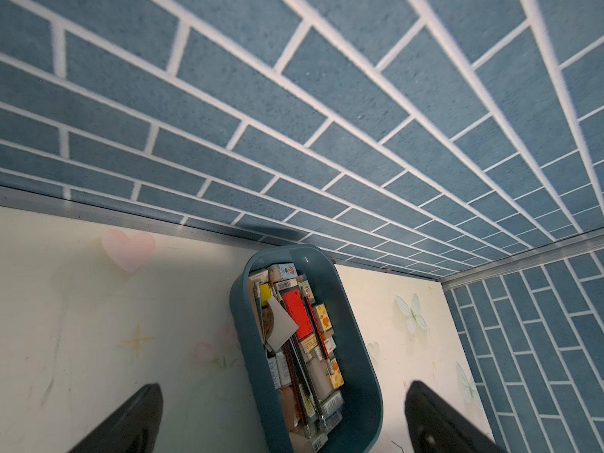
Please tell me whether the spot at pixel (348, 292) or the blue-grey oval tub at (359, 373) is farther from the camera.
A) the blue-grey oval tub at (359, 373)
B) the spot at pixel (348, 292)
B
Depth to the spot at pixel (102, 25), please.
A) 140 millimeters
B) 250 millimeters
A
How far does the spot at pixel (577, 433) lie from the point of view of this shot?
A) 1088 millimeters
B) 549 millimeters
B
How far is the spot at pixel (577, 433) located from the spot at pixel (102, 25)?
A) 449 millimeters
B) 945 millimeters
B
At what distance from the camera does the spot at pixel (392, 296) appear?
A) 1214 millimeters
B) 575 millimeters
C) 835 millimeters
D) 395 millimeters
B
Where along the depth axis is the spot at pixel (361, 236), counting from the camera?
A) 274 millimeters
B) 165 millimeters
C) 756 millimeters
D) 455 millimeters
D
